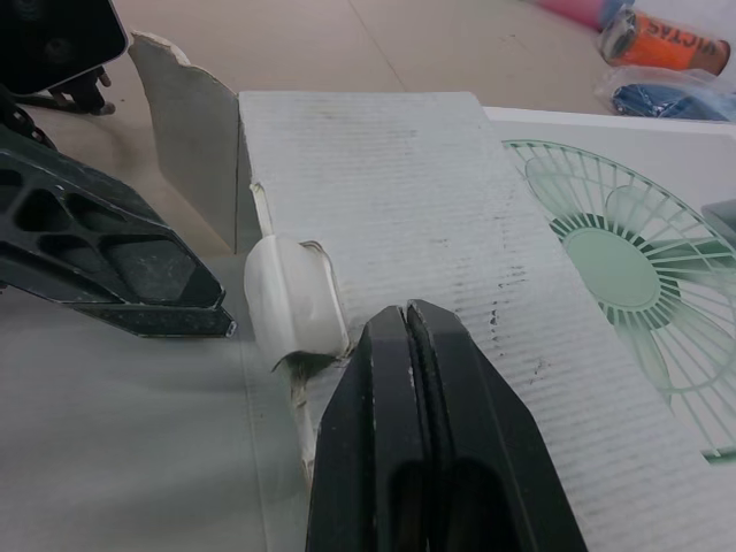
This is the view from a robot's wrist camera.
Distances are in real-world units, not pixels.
How far are point (63,32) and point (691,267) from each other?
=> 20.7 centimeters or so.
Less than 100 centimeters from the camera: is that where point (580,89) is?
=> Yes.
Find the depth of point (63,32).
=> About 13.3 centimeters from the camera.
does point (627,282) sit closer to the lens than point (301,409) does
=> No.
How far is it from point (162,259) over to point (627,282)?
=> Looks like 12.8 centimeters.
